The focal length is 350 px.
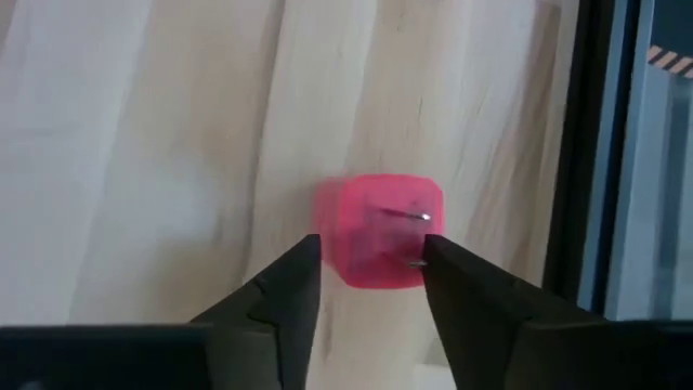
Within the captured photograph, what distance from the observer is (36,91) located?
122 mm

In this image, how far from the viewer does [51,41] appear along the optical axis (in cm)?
12.3

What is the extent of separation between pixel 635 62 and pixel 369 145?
0.11 m

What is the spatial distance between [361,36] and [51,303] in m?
0.15

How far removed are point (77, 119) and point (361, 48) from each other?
0.11 metres

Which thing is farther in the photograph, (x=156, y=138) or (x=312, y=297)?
(x=156, y=138)

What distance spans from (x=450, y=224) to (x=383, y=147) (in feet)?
0.14

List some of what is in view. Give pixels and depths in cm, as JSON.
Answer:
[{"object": "small pink cube", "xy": [379, 230], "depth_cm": 10.3}]

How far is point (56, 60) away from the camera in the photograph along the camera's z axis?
0.403 ft

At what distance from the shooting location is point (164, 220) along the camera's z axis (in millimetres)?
126

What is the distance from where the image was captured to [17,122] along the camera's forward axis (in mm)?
120

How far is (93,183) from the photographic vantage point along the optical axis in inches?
4.84

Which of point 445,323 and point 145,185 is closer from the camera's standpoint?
point 445,323

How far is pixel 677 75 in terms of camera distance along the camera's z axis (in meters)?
0.14

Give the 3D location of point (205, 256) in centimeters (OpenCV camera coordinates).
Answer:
(-5.1, 2.3, 12.8)

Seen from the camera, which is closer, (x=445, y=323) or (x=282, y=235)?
(x=445, y=323)

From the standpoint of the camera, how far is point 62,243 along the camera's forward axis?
0.396 ft

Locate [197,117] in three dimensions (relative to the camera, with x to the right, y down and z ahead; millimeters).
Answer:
(-54, -27, 130)
